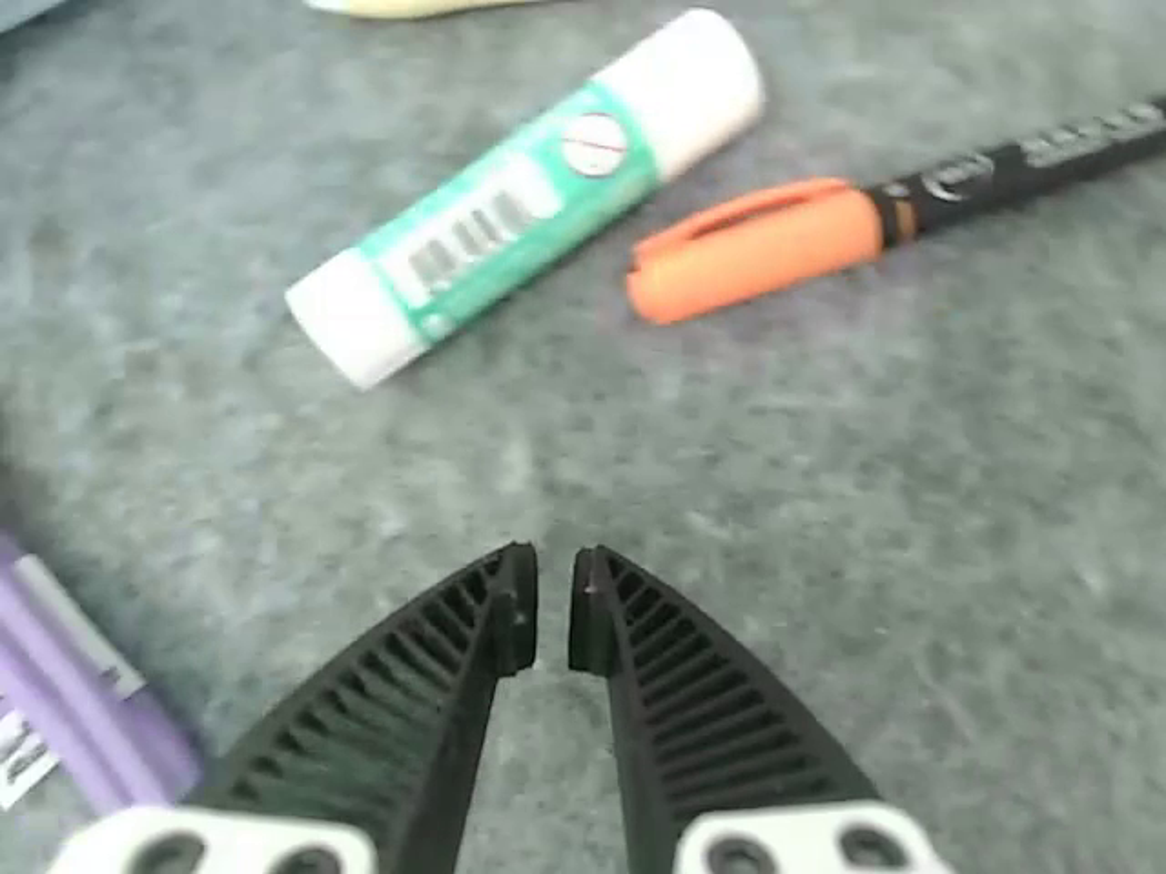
If you faced the camera, which of your ears, right or left, would be farther from the orange marker at pixel (764, 244)?
[A] left [B] right
B
Tap the orange marker at pixel (764, 244) on its side nearest the glue stick at pixel (529, 192). Does it scoot right or left as the camera sees it?
[A] left [B] right
B
